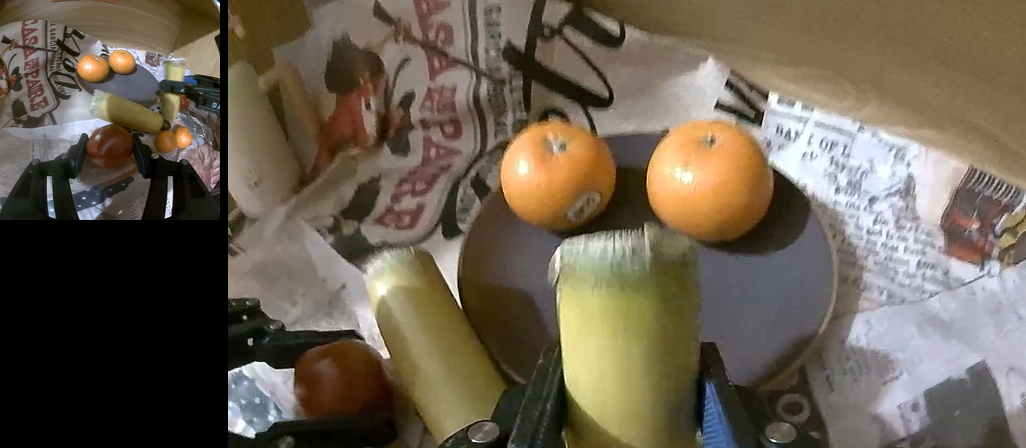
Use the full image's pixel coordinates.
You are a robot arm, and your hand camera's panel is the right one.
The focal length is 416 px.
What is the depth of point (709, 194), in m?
0.192
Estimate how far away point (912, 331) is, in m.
0.179
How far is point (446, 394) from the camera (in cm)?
13.1
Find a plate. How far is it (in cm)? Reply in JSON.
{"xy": [773, 300], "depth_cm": 19.1}
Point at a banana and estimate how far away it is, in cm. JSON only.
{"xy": [629, 347], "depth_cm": 9.0}
